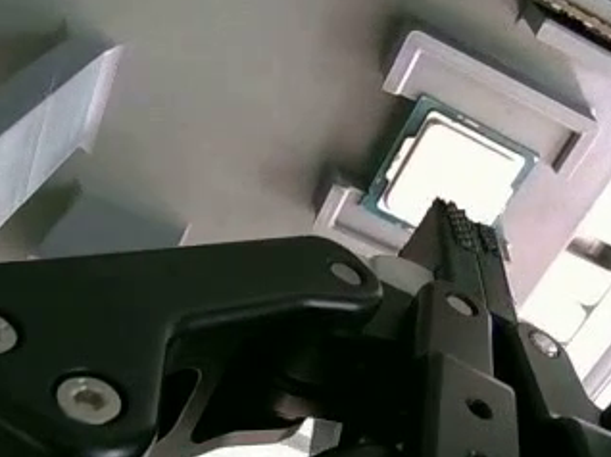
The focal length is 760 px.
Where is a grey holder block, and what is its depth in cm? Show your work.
Position in the image: (431, 68)
Edge pixels: (395, 57), (589, 145)
Apparent span = √((589 - 395)² + (145 - 57)²) = 213 px
Physical span ≈ 5.8 cm
Distance from the camera = focal length · physical span / apparent span = 760 · 5.8 / 213 = 20.7 cm
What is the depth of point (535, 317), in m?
0.262
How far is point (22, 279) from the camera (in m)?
0.085
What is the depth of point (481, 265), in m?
0.151
